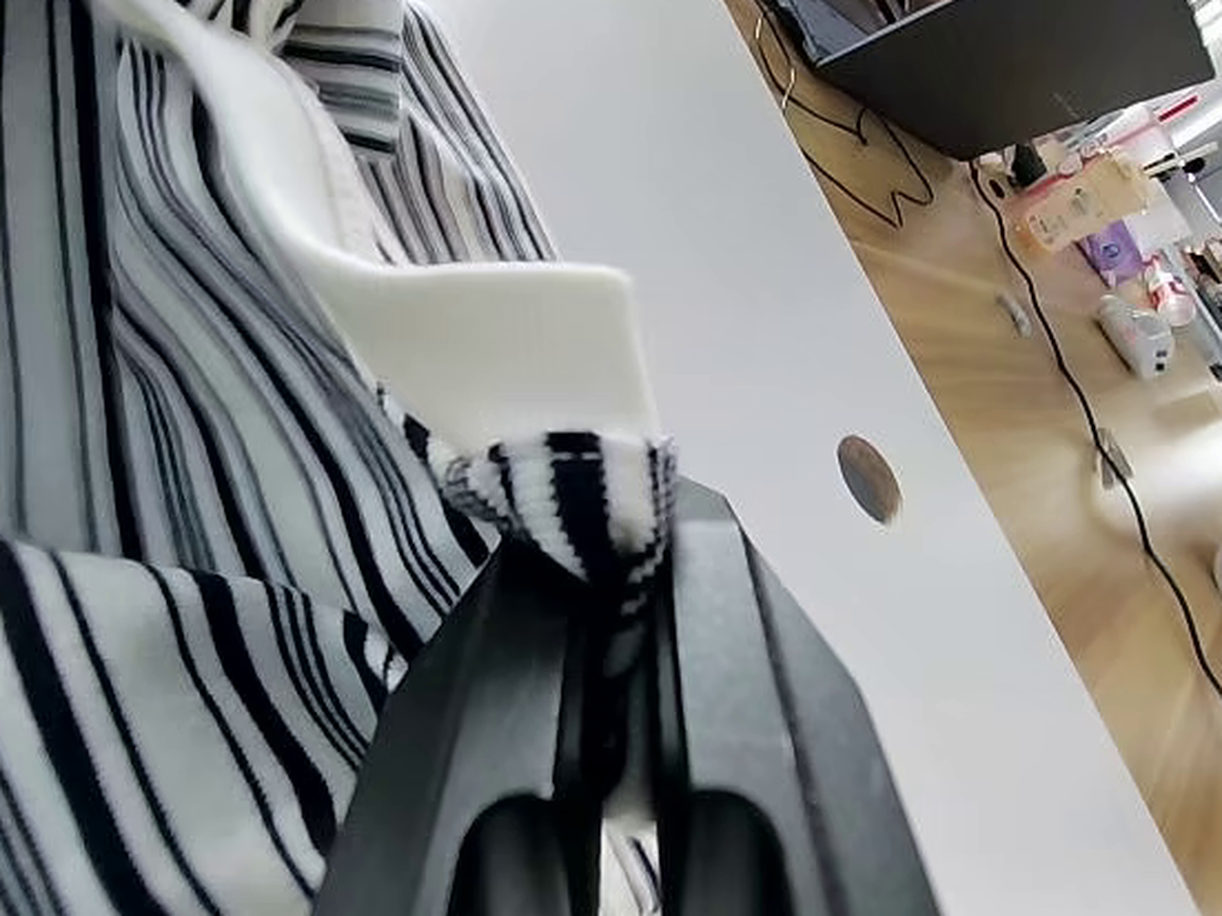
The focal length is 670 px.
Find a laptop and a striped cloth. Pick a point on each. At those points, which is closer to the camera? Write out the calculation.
Laptop: at (1085, 32), depth ~ 54.5 cm
Striped cloth: at (202, 548), depth ~ 13.1 cm
Depths: 13.1 < 54.5
Closer to the camera: striped cloth
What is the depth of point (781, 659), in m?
0.062
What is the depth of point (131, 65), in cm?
15.3
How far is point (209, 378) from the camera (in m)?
0.143
